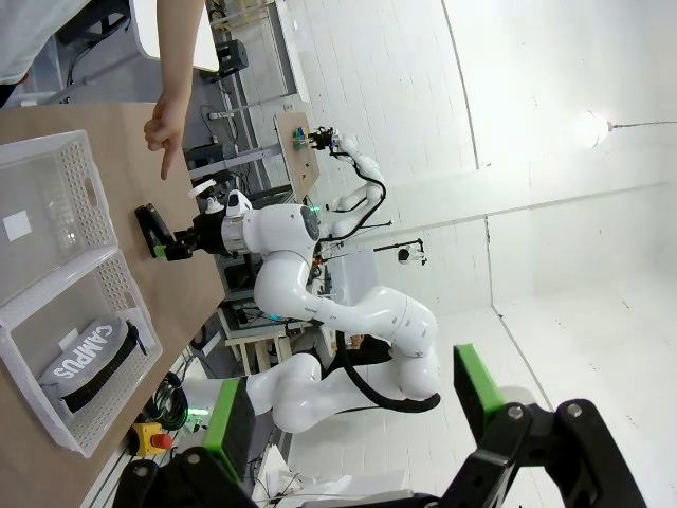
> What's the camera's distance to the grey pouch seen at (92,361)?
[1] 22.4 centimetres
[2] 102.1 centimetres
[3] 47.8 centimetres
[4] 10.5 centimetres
[3] 47.8 centimetres
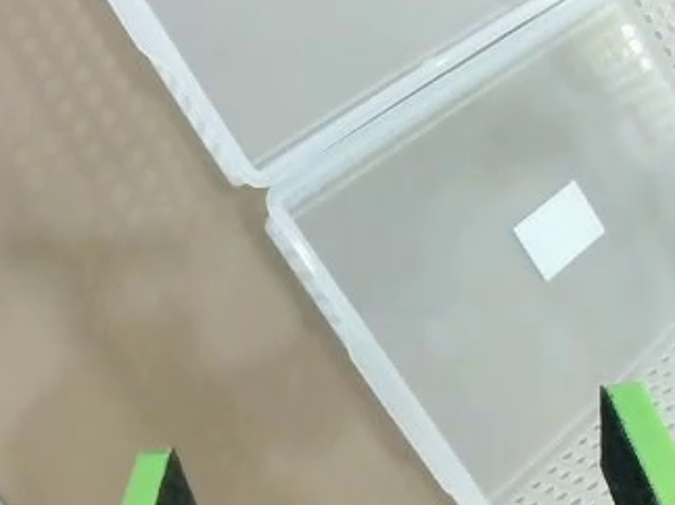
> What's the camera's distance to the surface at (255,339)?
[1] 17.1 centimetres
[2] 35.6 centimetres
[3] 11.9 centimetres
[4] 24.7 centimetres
[2] 35.6 centimetres
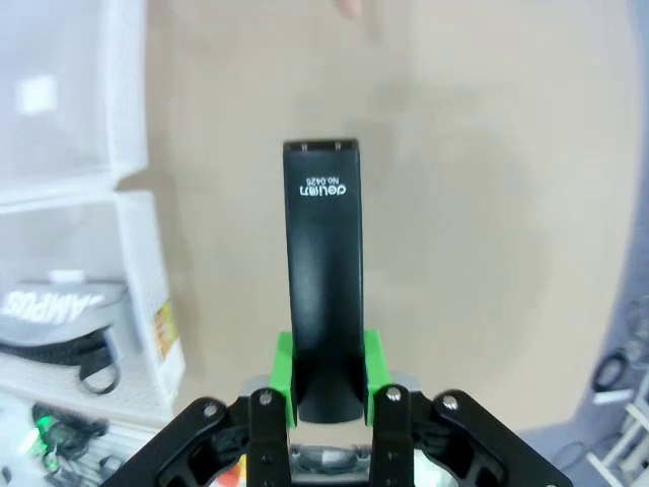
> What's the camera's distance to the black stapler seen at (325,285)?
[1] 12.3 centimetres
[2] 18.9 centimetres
[1] 12.3 centimetres
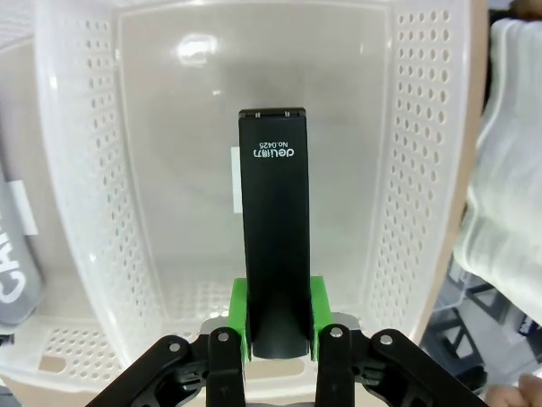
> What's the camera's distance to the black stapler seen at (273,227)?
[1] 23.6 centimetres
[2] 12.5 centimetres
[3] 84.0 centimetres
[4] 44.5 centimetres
[2] 12.5 centimetres
